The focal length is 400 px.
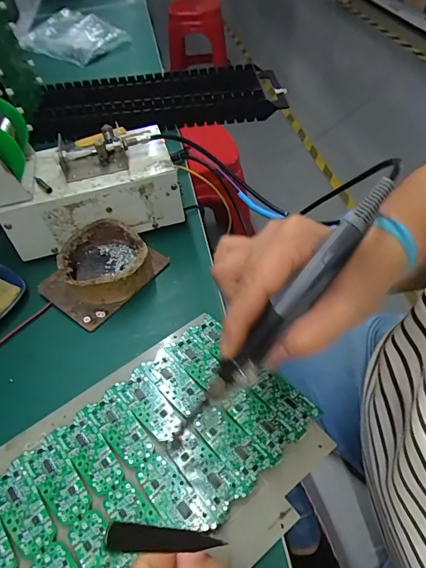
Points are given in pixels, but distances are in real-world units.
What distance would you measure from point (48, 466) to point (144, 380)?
0.290 feet

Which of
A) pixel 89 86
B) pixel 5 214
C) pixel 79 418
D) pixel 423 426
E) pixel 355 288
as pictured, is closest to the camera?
pixel 355 288

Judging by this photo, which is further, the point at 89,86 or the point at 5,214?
the point at 89,86

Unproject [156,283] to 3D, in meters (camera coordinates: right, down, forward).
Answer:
(-0.056, 0.000, 0.394)

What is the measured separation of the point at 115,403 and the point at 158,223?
20.2cm

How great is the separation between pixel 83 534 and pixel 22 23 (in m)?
1.372

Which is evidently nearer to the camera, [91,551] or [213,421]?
[91,551]

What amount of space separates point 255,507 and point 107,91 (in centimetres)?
62.0

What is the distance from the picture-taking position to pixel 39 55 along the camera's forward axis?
87.3 centimetres

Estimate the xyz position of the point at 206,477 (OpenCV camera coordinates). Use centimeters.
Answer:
(-0.4, 13.0, 26.6)

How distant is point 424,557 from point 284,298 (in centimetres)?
21.5

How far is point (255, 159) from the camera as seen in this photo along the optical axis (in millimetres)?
1670

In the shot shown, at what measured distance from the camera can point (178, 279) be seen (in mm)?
397

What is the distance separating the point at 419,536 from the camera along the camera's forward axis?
0.278 meters

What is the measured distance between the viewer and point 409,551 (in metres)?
0.286

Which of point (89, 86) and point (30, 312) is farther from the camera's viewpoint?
point (89, 86)

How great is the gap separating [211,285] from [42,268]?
7.16 inches

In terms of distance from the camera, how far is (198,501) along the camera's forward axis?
25.7cm

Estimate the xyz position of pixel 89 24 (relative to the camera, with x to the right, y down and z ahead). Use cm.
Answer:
(-28.1, -59.1, 90.1)

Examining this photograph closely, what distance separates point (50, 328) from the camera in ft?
1.191

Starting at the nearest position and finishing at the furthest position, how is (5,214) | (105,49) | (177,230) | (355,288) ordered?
(355,288)
(5,214)
(177,230)
(105,49)

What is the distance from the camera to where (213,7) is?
230.6 cm

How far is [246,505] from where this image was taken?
0.849ft
